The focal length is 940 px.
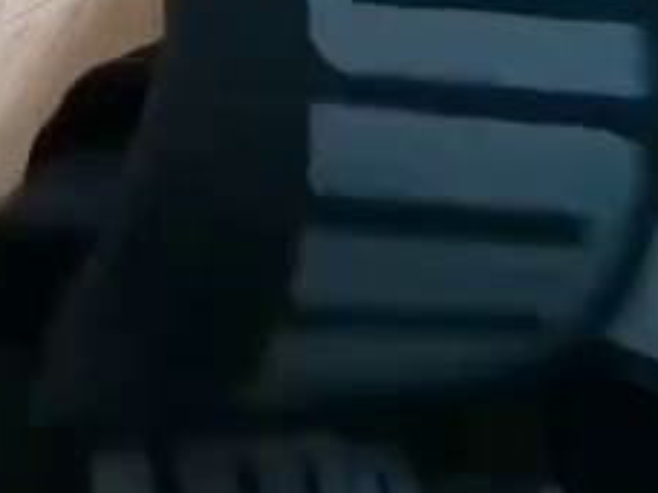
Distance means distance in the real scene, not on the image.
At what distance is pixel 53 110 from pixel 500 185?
0.066m

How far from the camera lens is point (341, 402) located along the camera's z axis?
91 millimetres

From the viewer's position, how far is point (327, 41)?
0.083m

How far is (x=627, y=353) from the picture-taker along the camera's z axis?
0.102 meters

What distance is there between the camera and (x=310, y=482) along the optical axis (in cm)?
9.0

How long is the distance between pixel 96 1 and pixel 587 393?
0.082 m

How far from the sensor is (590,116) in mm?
91

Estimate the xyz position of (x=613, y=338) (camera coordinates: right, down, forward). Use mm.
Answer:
(28, 9, 103)

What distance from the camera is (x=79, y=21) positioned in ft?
0.422

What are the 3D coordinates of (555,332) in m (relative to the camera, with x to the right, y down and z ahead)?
(0.021, 0.008, 0.097)

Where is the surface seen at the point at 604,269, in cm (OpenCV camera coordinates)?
(2.5, 0.2, 9.7)

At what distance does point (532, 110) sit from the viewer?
0.294 feet

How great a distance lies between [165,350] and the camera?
8.8cm

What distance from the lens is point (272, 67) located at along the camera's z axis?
3.25 inches
